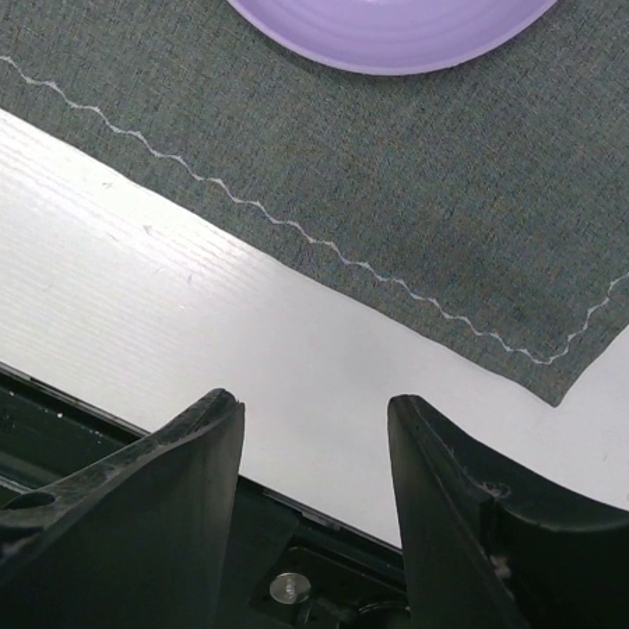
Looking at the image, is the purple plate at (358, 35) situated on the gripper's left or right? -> Right
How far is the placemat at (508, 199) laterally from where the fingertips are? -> Right by 0.101 m
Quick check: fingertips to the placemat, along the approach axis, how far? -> 0.160 m
